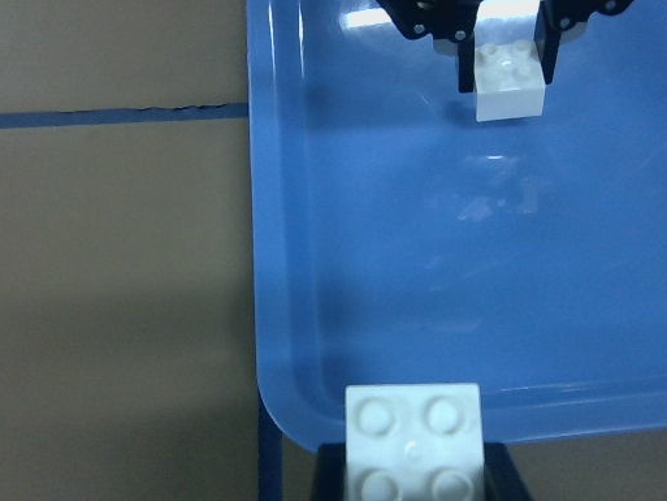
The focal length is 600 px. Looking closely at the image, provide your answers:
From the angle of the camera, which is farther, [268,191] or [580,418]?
[268,191]

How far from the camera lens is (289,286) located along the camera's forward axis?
0.836 ft

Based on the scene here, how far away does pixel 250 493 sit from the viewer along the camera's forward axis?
24.9cm

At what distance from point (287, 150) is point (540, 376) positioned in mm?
156

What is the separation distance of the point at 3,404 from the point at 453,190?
22.9 cm

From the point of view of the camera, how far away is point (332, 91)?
0.331m

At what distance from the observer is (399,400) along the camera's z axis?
5.20 inches

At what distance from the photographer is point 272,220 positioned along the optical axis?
26.6 centimetres

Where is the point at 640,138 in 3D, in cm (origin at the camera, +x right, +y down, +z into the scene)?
(16.1, -5.9, 31.0)

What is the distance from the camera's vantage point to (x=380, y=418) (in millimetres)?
131

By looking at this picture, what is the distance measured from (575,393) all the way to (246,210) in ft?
0.573

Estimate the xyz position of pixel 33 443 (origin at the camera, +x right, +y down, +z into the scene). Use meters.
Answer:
(-0.128, 0.082, 0.262)

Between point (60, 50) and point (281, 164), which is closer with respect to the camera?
point (281, 164)

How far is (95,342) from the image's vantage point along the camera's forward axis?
0.279 metres

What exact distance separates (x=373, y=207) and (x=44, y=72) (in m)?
0.201

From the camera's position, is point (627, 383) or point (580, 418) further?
point (627, 383)

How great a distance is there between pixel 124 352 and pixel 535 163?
220 millimetres

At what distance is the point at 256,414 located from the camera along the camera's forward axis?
10.34 inches

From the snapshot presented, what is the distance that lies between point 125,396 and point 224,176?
4.60 inches

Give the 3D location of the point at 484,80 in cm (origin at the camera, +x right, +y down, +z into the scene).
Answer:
(7.5, -8.4, 29.6)

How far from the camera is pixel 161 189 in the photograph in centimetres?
31.1

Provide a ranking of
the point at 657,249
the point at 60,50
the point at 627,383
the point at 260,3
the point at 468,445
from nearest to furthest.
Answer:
1. the point at 468,445
2. the point at 627,383
3. the point at 657,249
4. the point at 260,3
5. the point at 60,50

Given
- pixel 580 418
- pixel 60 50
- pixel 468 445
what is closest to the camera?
pixel 468 445
